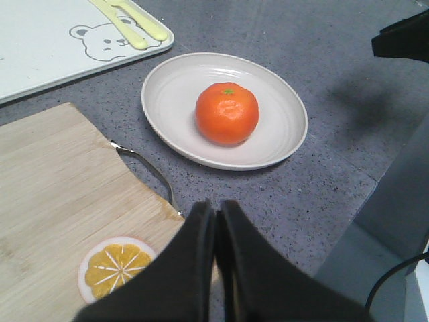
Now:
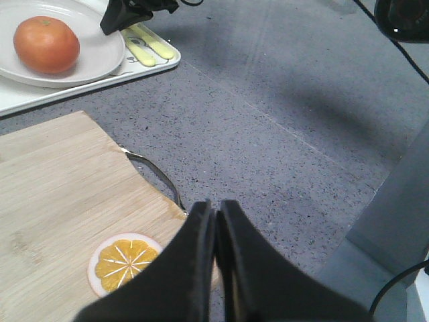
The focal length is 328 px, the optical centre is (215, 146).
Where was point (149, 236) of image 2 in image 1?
[141, 239]
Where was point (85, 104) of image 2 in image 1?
[73, 93]
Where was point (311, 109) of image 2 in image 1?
[312, 94]
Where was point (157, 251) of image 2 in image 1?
[150, 256]
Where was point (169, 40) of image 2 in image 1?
[162, 19]
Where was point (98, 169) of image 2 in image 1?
[87, 167]
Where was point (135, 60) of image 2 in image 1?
[125, 43]
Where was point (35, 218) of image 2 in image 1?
[21, 223]
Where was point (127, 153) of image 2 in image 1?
[117, 149]
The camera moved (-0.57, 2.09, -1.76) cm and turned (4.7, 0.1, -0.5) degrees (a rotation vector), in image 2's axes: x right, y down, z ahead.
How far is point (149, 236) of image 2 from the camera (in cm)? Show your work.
In image 1: (141, 239)
Lens distortion: small
Corrected for the turn = (141, 239) rotated by (-4.7, -0.1, 0.5) degrees = (137, 268)
Disparity in y = 268 − 236 = 32 px
Pixels from centre = 268 − 146 = 122 px
Depth = (focal length × move down − pixels from centre × move ahead) ÷ disparity = (328 × 2.09 − 122 × (-1.76)) ÷ 32 = (685.52 − (-214.72)) ÷ 32 = 900.24 ÷ 32 = 28.1 cm
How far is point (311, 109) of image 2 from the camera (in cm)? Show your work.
In image 1: (312, 94)
Lens distortion: small
Corrected for the turn = (312, 94) rotated by (-4.7, -0.1, 0.5) degrees = (311, 122)
Disparity in y = 122 − 109 = 13 px
Pixels from centre = 122 − 146 = -24 px
Depth = (focal length × move down − pixels from centre × move ahead) ÷ disparity = (328 × 2.09 − (-24) × (-1.76)) ÷ 13 = (685.52 − 42.24) ÷ 13 = 643.28 ÷ 13 = 49.5 cm
